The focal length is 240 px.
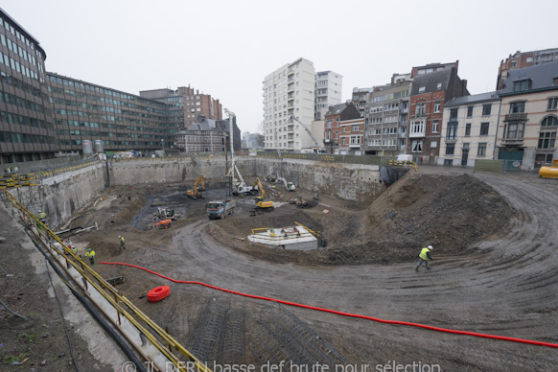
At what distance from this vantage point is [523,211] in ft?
50.8

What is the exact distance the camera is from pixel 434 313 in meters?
9.50

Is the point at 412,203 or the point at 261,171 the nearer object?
the point at 412,203

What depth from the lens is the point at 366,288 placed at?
11.9m

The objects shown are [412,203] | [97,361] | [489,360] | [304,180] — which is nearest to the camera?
[97,361]

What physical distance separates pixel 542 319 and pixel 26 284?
59.3 feet

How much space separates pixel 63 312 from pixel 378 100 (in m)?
54.3

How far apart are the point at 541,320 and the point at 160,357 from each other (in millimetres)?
12300

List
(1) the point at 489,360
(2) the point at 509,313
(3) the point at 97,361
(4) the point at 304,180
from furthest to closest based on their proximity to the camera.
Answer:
(4) the point at 304,180 → (2) the point at 509,313 → (1) the point at 489,360 → (3) the point at 97,361

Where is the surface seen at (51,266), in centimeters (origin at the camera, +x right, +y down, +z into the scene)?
(-886, 312, 955)

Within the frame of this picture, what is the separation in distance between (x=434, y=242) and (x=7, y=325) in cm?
1901

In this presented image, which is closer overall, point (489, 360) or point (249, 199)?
point (489, 360)

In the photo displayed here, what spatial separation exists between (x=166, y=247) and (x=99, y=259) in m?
4.58

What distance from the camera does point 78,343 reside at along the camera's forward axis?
596cm

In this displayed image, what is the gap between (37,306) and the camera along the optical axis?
7.34 metres

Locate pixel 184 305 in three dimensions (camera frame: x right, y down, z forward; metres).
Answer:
(-4.07, 5.16, 10.55)

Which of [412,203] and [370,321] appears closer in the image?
[370,321]

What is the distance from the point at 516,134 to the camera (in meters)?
31.5

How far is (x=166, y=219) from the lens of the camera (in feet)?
98.7

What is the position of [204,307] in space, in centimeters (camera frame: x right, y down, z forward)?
(-317, 519, 1044)

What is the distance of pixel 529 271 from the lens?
11.1 meters

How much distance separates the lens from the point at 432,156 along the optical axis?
1591 inches

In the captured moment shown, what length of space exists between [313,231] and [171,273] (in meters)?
15.3
